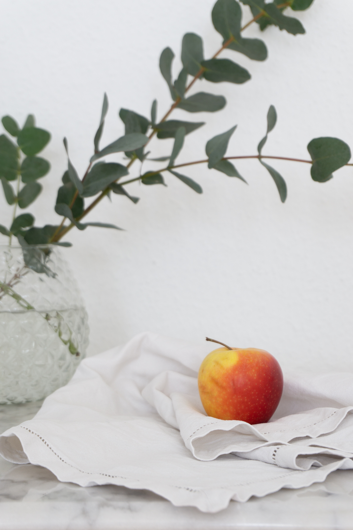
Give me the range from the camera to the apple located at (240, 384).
I'd say 18.9 inches.
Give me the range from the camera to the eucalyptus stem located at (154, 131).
I'd say 24.2 inches.
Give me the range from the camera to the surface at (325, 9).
I'd say 26.7 inches.
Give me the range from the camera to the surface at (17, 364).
I'd say 22.6 inches.
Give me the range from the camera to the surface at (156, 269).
I'd say 28.3 inches.
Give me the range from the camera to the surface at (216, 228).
I'd say 27.8 inches.
